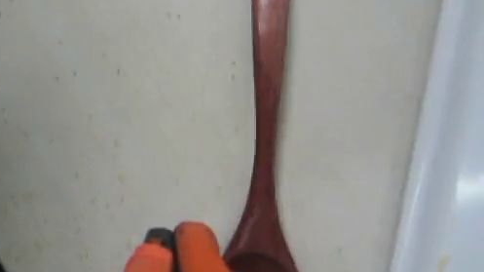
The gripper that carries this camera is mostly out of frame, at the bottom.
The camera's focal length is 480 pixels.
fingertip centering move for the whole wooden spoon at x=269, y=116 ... 4 cm right, 1 cm up.
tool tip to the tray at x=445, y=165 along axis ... 7 cm.
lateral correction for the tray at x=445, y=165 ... Right.
